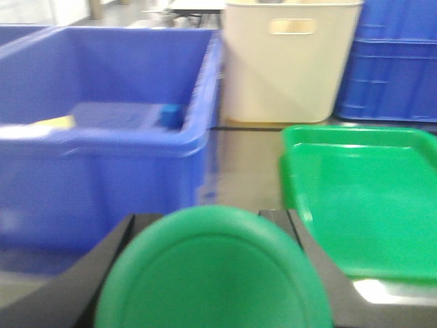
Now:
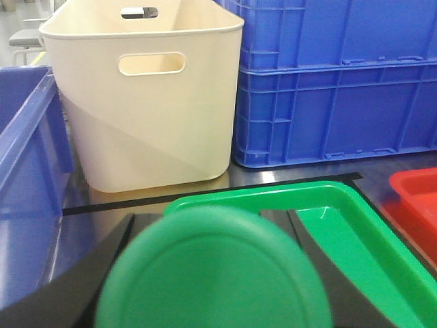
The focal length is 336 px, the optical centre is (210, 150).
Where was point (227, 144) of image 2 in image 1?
[332, 96]
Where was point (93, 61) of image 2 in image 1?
[253, 22]
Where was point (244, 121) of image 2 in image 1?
[348, 80]
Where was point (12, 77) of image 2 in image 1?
[188, 34]
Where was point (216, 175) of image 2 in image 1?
[319, 120]
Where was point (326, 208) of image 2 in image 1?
[407, 149]
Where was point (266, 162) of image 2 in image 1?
[360, 115]
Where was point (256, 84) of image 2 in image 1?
[362, 50]
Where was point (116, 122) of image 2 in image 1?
[257, 67]
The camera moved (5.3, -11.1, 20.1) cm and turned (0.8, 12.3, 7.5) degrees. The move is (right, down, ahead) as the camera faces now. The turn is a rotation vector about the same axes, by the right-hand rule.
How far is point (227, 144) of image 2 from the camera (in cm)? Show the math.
Same point in image 1: (332, 96)
Lens distortion: small
Corrected for the turn = (332, 96) rotated by (-0.8, -12.3, -7.5) degrees = (248, 93)
Parallax in y = 93 - 144 = -51 px
Pixels from centre = 93 - 150 = -57 px
Depth = (focal length * move down - pixels from centre * move ahead) / parallax = (336 * (-11.1) - (-57) * 20.1) / (-51) = (-3729.6 - (-1145.7)) / (-51) = -2583.9 / (-51) = 50.7 cm
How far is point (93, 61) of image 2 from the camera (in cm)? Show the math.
Same point in image 1: (253, 22)
Lens distortion: small
Corrected for the turn = (253, 22) rotated by (-0.8, -12.3, -7.5) degrees = (164, 27)
Parallax in x = 164 - 93 = 71 px
Pixels from centre = 164 - 210 = -46 px
Depth = (focal length * move right - pixels from centre * move ahead) / parallax = (336 * 5.3 - (-46) * 20.1) / 71 = (1780.8 - (-924.6)) / 71 = 2705.4 / 71 = 38.1 cm
